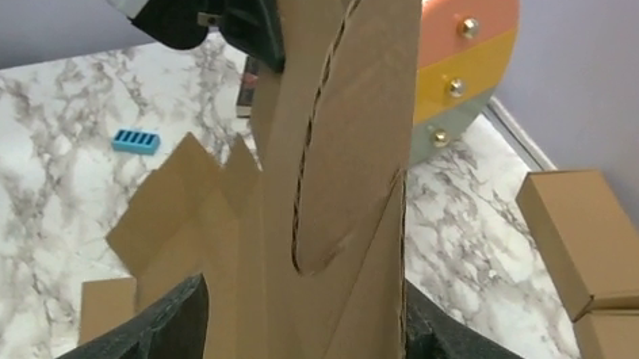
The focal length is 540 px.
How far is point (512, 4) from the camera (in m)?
0.590
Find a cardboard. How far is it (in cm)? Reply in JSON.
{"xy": [599, 259], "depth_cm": 57.0}
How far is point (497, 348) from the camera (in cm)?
9.4
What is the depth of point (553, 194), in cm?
62.8
